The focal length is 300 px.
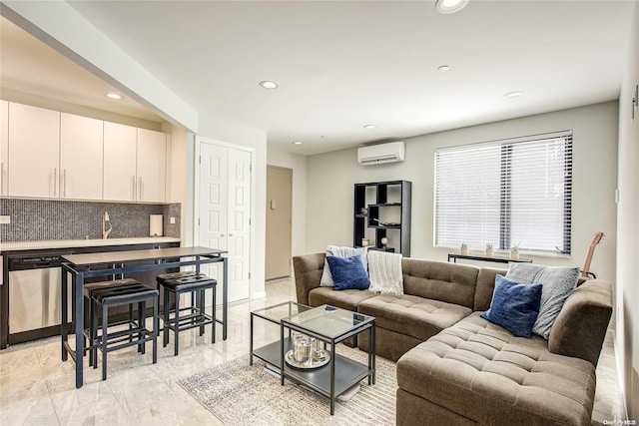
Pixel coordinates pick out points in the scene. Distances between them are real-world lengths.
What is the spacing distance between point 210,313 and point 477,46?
3.92m

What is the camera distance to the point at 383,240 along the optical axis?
196 inches

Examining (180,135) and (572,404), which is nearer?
(572,404)

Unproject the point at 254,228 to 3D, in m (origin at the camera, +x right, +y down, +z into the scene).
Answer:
(-0.97, 0.24, 4.53)

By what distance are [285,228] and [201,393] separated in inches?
159

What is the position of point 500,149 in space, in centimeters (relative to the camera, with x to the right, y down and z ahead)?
(236, -83, 396)

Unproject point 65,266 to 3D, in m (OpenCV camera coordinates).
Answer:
(-2.07, 0.44, 2.48)

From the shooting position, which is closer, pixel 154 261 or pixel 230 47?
pixel 230 47

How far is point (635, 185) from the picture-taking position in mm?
1765

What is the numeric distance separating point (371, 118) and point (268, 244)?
305cm

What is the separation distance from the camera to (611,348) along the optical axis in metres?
2.92

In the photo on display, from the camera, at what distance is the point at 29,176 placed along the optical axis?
3059mm

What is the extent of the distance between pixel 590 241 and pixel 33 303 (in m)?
5.70

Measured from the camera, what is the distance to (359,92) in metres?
3.06

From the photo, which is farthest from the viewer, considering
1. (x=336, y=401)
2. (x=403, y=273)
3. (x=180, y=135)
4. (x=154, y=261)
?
(x=180, y=135)

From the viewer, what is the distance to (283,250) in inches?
236

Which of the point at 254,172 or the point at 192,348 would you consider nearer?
the point at 192,348

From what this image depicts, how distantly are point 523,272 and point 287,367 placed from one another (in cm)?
198

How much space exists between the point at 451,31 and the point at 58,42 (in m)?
2.44

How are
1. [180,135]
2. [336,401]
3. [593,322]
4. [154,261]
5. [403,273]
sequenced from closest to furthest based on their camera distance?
[593,322], [336,401], [154,261], [403,273], [180,135]

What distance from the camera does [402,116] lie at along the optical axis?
378 cm

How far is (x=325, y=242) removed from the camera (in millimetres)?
6035

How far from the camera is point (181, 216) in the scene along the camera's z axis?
3.83 metres
